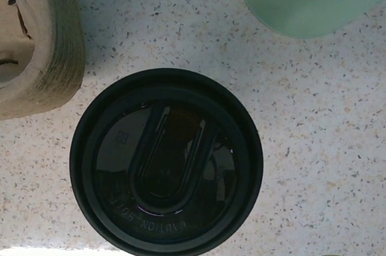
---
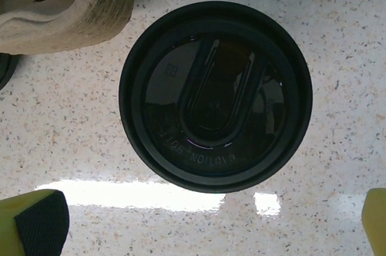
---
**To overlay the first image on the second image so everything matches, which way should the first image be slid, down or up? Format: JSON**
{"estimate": "up"}

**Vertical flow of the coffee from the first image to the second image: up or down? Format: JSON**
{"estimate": "up"}

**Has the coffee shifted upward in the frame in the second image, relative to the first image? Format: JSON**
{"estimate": "yes"}

